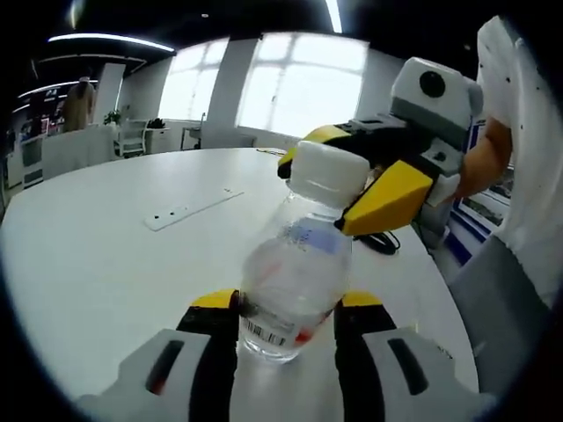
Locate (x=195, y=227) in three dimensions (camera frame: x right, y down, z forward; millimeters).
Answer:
(-159, 32, 295)

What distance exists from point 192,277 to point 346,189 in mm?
210

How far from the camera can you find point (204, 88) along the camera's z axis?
266.9 centimetres

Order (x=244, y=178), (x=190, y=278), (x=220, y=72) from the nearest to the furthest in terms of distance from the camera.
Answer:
(x=190, y=278)
(x=244, y=178)
(x=220, y=72)

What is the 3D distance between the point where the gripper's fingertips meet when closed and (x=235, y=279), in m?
0.118

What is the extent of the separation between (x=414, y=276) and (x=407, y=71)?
0.364m

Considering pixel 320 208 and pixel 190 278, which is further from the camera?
pixel 190 278

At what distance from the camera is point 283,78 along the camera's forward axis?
225.2 cm

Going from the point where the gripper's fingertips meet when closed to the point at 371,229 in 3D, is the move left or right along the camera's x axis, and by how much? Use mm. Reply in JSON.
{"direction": "right", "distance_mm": 38}

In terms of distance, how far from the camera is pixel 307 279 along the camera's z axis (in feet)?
0.248

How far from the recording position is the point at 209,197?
42.1cm

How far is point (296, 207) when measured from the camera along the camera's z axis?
3.12 inches

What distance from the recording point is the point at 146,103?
10.249ft

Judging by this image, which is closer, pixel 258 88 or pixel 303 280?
pixel 303 280

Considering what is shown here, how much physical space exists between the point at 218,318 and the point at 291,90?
2.830 m

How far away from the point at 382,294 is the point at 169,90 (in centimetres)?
475.4

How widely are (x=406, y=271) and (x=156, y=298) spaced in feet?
1.410

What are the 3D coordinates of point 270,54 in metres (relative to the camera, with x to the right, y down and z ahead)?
(-0.256, -2.453, 2.164)

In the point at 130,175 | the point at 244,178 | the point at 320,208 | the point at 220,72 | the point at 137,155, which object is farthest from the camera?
the point at 220,72

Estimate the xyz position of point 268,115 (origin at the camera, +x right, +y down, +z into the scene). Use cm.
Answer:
(-26.8, -139.2, 250.8)

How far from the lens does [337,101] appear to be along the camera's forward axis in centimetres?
213.5

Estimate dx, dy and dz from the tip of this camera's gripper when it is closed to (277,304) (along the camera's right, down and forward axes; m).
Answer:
(-0.002, -0.006, -0.046)

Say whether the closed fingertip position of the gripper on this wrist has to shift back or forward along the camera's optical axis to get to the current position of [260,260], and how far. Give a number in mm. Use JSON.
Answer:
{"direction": "back", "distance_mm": 40}

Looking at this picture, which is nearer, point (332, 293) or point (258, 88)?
point (332, 293)

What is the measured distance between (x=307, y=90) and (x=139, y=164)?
241.1 centimetres

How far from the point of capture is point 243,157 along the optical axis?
100.7 cm

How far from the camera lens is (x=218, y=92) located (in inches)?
100.67
